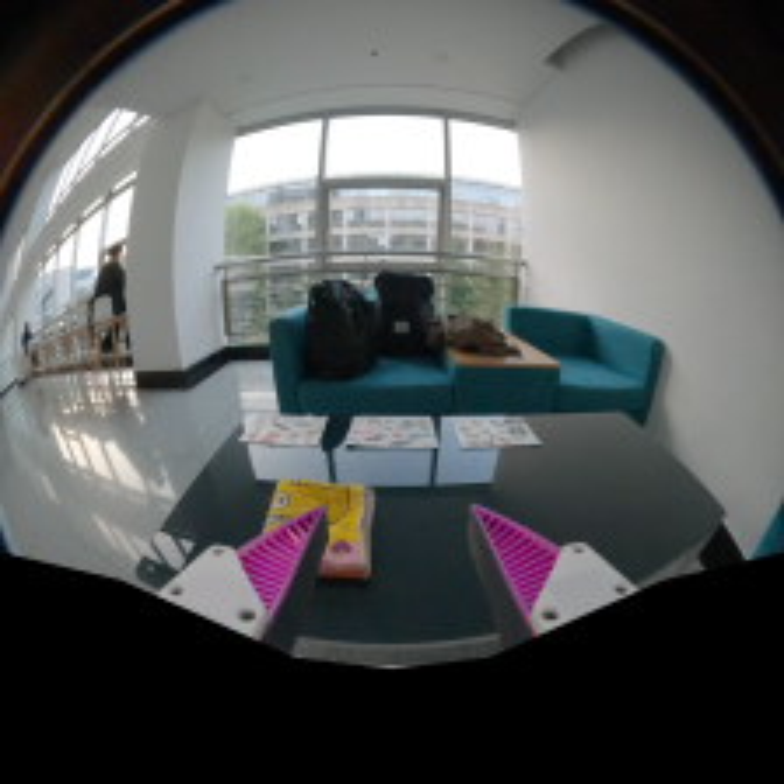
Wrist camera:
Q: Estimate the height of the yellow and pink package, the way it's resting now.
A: Its top is 42 mm up.
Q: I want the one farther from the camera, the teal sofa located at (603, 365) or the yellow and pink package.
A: I'd go with the teal sofa.
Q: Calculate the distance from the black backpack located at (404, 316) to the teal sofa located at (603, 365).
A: It's about 1159 mm.
